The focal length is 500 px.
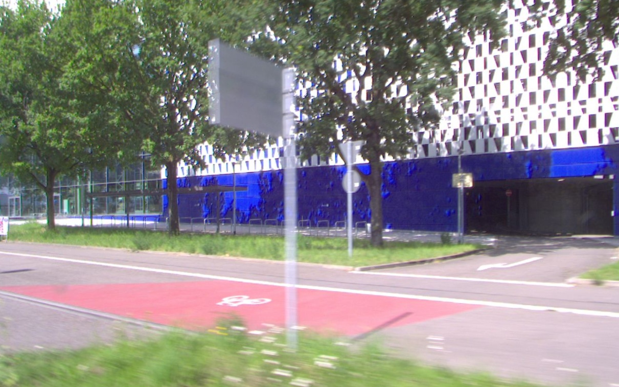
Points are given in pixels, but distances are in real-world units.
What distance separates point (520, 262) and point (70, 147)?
84.4 ft

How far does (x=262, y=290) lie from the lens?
979 cm

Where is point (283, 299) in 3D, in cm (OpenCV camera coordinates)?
(-45, 178, 871)

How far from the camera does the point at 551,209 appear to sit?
34.6 meters

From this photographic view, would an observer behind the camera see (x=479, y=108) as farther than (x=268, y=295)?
Yes

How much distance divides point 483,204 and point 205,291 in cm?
4077

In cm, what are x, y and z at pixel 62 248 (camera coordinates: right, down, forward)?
(-961, 206, 1946)

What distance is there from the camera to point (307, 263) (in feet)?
43.2

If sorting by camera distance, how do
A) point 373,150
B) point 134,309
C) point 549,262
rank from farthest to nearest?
point 373,150, point 549,262, point 134,309

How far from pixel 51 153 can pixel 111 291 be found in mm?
23625

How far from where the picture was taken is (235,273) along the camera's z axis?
1208 centimetres

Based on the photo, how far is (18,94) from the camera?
2702 cm

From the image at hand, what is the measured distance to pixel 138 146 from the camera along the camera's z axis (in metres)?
22.4

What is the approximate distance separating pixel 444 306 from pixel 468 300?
68cm

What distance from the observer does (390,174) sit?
3227 cm

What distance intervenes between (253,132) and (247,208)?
113ft

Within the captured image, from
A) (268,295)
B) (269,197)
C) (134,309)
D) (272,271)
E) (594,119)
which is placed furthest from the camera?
(269,197)

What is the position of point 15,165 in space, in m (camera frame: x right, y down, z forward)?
(-18.63, -1.70, 31.97)

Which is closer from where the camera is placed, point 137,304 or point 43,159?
point 137,304

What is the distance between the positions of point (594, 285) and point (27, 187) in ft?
106

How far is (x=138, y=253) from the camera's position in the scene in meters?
16.9

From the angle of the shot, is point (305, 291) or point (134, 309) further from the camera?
point (305, 291)

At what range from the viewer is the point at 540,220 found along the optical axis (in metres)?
35.3
